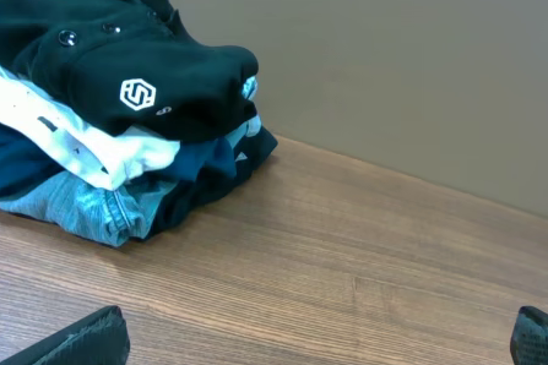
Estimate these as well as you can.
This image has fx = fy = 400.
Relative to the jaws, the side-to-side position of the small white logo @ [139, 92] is 0.125 meters to the left.
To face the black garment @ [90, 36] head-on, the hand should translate 0.163 meters to the left and 0.045 meters up.
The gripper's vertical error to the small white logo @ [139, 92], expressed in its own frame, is 0.011 meters up.
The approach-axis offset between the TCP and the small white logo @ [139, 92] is 0.200 meters.
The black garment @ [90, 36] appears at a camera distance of 0.276 meters.
